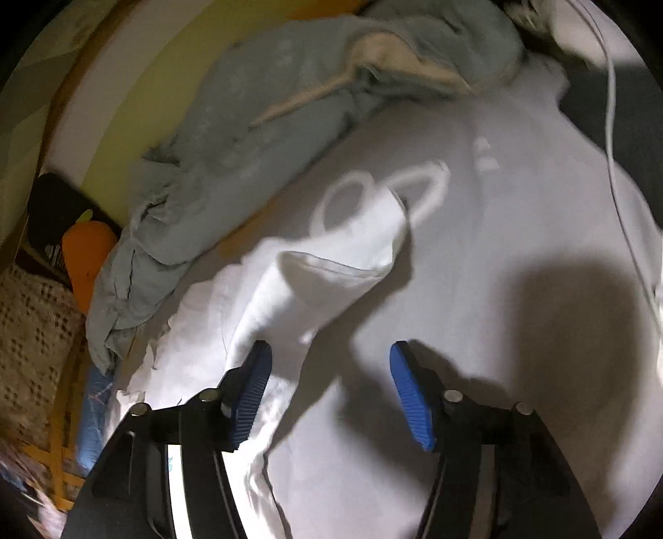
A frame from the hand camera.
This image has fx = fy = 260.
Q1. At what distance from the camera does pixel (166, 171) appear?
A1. around 25.4 inches

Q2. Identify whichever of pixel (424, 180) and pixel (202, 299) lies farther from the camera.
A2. pixel (202, 299)

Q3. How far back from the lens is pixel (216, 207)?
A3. around 14.3 inches

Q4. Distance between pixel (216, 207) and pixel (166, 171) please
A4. around 20.1 inches

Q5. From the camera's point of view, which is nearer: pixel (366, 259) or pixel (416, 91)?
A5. pixel (366, 259)

